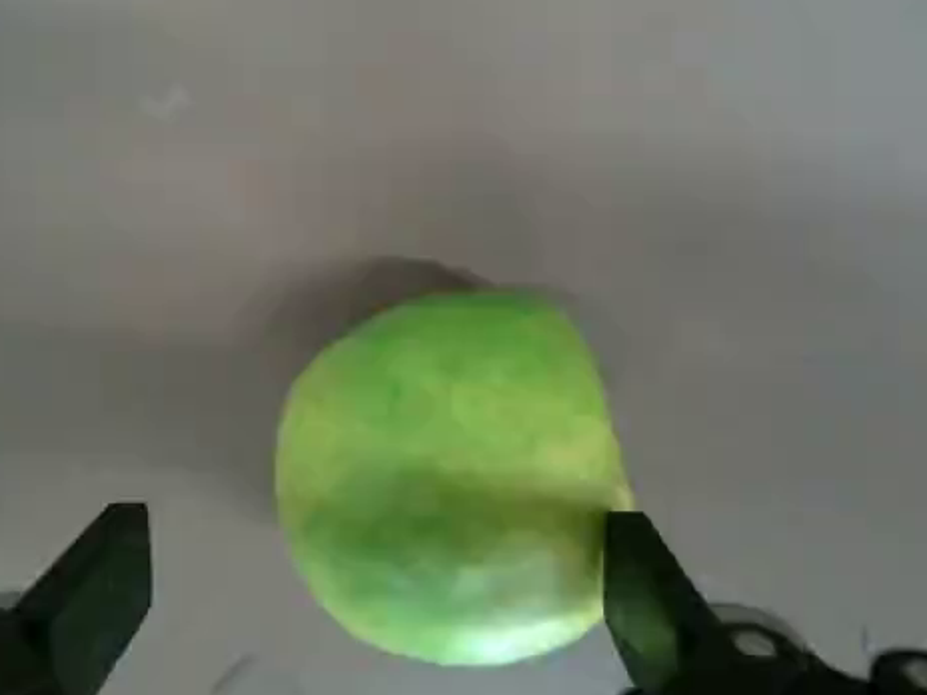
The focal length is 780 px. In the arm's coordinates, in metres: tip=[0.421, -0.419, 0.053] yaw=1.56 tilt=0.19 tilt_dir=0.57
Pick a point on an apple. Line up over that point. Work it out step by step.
Apple: at (452, 472)
Spot straight below the gripper: (382, 517)
Error right in the image ~ 0.012 m
Error up in the image ~ 0.019 m
Image right, in the arm's axes = (cos(yaw), sin(yaw)) = (cos(1.56), sin(1.56)) = (0.011, 1.000)
Image up, in the arm's axes = (-sin(yaw), cos(yaw)) = (-1.000, 0.011)
Move = error right * image right + error up * image up = 0.012 * (0.011, 1.000) + 0.019 * (-1.000, 0.011) = (-0.019, 0.012) m
Target = tip + move = (0.421, -0.419) + (-0.019, 0.012) = (0.402, -0.407) m
Length of the move = sqrt((-0.019)**2 + 0.012**2) = 0.022 m
Lined up already (within 0.02 m)? 0.022 >= 0.02, so no
